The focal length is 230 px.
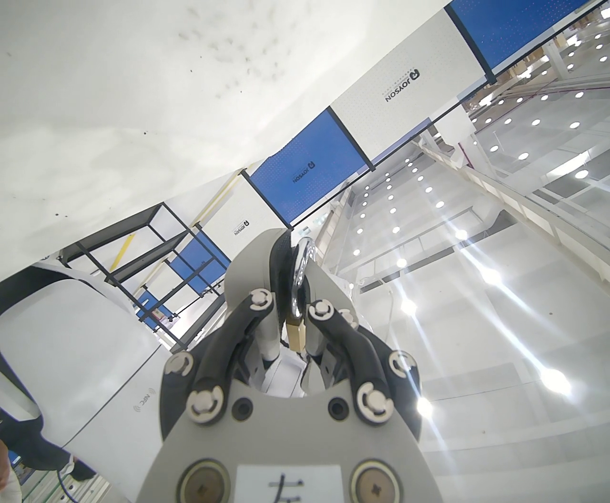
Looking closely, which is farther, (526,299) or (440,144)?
(440,144)

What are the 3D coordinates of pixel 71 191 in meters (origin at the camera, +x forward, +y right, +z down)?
(0.151, -0.159, -0.042)

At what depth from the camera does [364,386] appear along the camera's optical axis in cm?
6.2

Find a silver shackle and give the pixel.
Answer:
(301,270)

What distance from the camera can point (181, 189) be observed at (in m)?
0.334

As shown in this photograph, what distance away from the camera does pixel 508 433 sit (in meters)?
4.826

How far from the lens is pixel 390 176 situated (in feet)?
32.328

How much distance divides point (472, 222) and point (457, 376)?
16.263 feet

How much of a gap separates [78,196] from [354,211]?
33.573 ft

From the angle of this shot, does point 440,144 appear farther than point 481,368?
Yes

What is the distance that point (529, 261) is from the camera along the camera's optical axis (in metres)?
6.186

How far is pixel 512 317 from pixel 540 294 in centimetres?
93.2

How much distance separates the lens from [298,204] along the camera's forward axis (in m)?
3.377

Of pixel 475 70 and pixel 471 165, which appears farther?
pixel 471 165

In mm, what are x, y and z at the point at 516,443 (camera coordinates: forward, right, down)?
(4582, 5020, 4372)

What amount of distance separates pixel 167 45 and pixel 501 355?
27.876 feet

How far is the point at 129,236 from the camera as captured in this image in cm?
238.0

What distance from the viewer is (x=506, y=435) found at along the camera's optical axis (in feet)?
15.842
